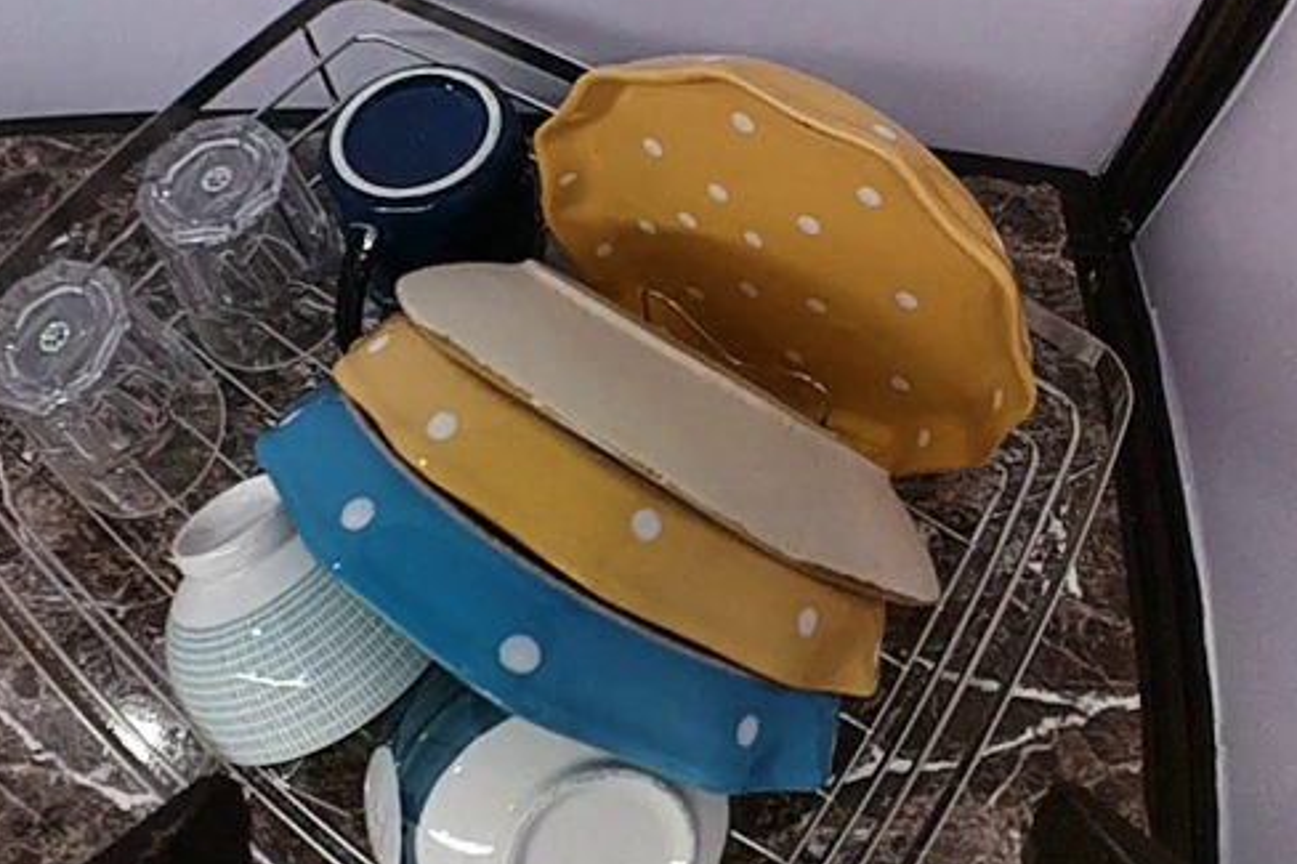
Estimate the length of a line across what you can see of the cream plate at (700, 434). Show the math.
Real size ~ 17.2 cm
Opposite edges: (423, 269), (935, 573)
Apparent size = sqrt((935 - 423)**2 + (573 - 269)**2) = 595 px
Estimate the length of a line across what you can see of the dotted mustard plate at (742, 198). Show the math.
Real size ~ 17.4 cm
Opposite edges: (570, 96), (1035, 386)
Apparent size = sqrt((1035 - 570)**2 + (386 - 96)**2) = 548 px
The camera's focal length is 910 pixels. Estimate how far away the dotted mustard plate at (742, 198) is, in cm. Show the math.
Distance = focal length * real size / apparent size = 910 * 17.4 / 548 = 28.9 cm
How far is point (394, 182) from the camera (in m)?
0.333
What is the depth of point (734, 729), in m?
0.192
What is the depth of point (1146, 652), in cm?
37.9
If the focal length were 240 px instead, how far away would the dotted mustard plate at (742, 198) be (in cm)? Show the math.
Distance = focal length * real size / apparent size = 240 * 17.4 / 548 = 7.6 cm
